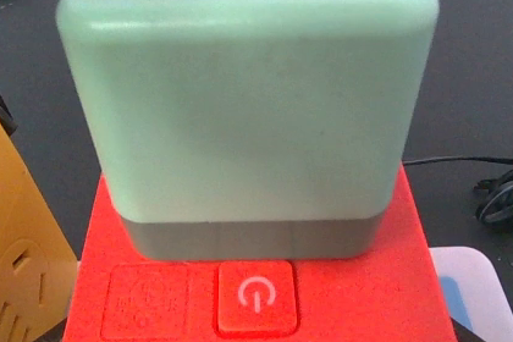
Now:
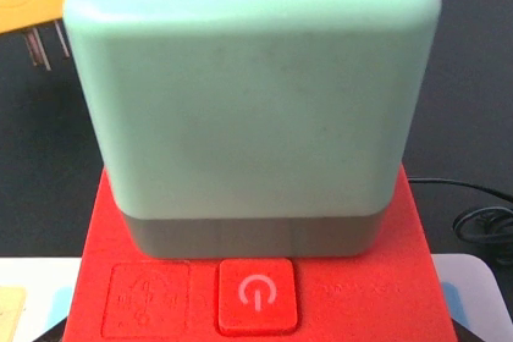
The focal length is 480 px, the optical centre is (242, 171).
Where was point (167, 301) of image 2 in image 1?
moved
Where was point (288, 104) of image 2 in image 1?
moved
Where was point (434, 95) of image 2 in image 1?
hidden
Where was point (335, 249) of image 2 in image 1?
on the gripper
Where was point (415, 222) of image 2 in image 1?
on the gripper
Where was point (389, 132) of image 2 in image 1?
on the gripper
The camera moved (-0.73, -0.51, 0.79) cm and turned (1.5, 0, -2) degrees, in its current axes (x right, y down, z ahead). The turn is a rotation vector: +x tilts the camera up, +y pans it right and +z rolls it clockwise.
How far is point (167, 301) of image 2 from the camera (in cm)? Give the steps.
Match in image 1: it moved, so can't triangulate
Depth ~ 7.4 cm
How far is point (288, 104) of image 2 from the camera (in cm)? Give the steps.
Match in image 1: it moved, so can't triangulate
Depth ~ 5.4 cm
